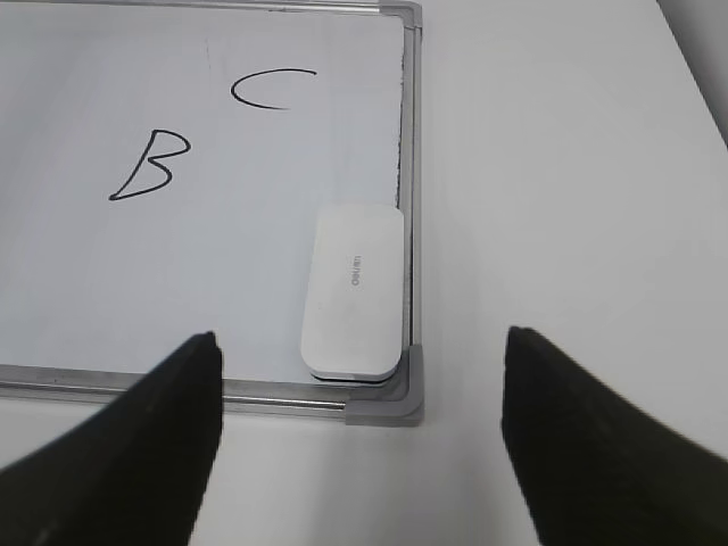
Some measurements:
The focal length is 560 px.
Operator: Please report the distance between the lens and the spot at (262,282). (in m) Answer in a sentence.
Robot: It's about 0.391 metres away.
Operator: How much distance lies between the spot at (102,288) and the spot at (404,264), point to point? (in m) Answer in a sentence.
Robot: I get 0.210 metres.
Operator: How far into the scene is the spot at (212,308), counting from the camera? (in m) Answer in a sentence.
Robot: The spot at (212,308) sits about 0.379 metres away.
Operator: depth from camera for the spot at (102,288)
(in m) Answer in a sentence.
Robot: It's roughly 0.389 metres from the lens.
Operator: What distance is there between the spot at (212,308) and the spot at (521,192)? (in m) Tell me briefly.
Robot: About 0.257 metres, straight-line.
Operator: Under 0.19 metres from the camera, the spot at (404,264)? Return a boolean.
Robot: False
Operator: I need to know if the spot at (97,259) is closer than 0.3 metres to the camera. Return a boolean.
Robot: False
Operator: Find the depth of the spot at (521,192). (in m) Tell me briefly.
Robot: Somewhere near 0.452 metres.
